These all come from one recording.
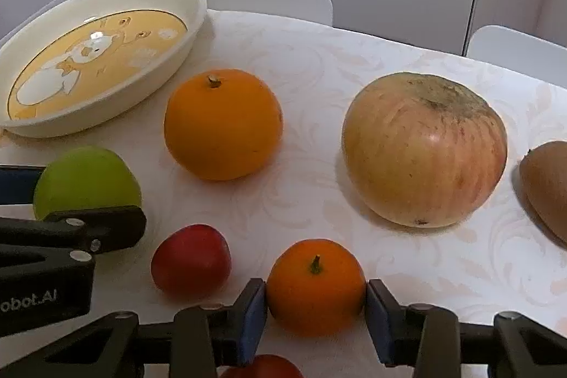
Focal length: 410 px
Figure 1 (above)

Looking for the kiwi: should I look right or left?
right

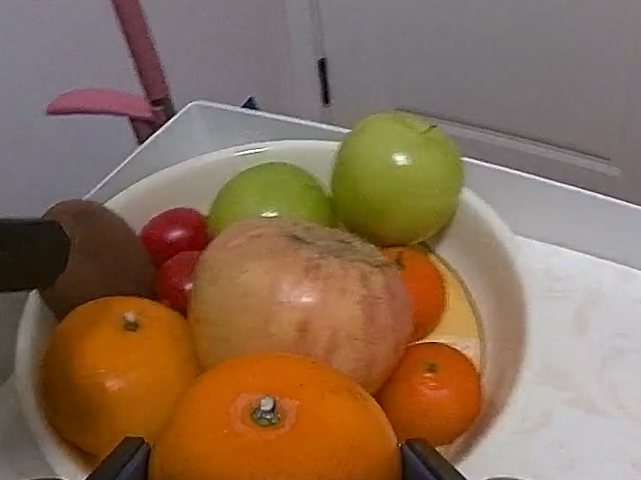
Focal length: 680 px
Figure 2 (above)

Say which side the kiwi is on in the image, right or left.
left

